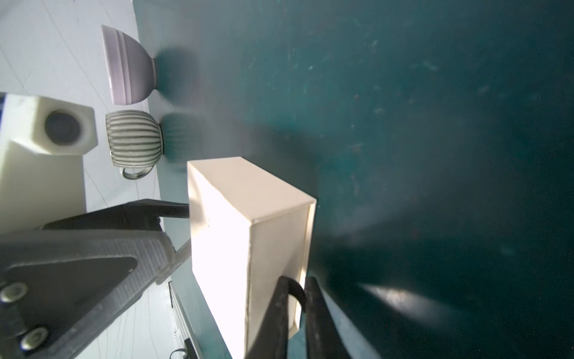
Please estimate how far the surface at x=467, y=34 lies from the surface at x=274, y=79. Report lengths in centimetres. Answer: They're about 8.1 centimetres apart.
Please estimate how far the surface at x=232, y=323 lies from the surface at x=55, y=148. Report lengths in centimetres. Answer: They're about 14.8 centimetres apart.
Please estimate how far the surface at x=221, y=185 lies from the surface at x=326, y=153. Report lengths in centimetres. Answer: They're about 5.6 centimetres apart.
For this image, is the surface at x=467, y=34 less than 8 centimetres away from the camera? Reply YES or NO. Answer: YES
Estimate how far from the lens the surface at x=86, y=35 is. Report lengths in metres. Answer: That's 0.439 metres.
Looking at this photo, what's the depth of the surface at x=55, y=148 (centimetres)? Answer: About 12.6 centimetres.
